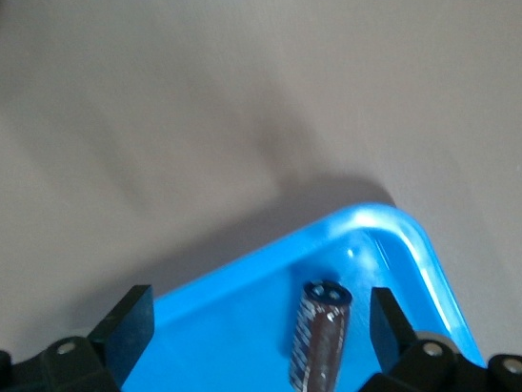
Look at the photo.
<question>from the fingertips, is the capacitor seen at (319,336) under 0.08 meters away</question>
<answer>Yes.</answer>
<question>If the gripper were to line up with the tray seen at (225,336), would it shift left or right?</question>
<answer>Left.</answer>
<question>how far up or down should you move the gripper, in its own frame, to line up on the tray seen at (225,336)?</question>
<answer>Down 0.051 meters.</answer>
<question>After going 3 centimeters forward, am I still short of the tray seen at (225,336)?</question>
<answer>Yes.</answer>
